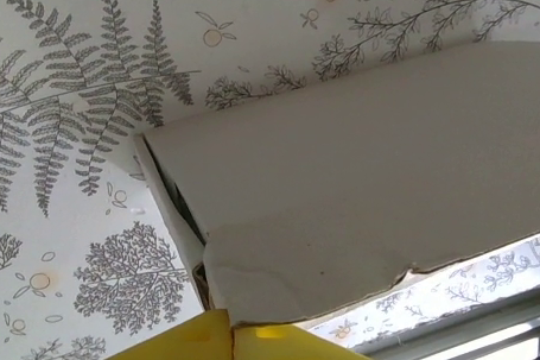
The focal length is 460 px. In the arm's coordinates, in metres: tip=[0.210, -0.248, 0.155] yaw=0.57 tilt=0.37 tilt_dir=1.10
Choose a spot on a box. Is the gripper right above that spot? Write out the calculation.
Box: pixel (318, 197)
Spot straight below the gripper: (201, 274)
Offset right in the picture ≈ 0.035 m
Offset up in the picture ≈ 0.016 m
Picture right, in the arm's axes = (cos(yaw), sin(yaw)) = (cos(0.57), sin(0.57)) = (0.842, 0.540)
Picture up, in the arm's axes = (-sin(yaw), cos(yaw)) = (-0.540, 0.842)
Move = offset right · picture right + offset up · picture up = 0.035 · (0.842, 0.540) + 0.016 · (-0.540, 0.842) = (0.021, 0.032) m
Goal = tip + move = (0.210, -0.248) + (0.021, 0.032) = (0.231, -0.216) m
Distance to move = √(0.021² + 0.032²) = 0.038 m
Lined up (within 0.02 m)? 0.038 ≥ 0.02, so no
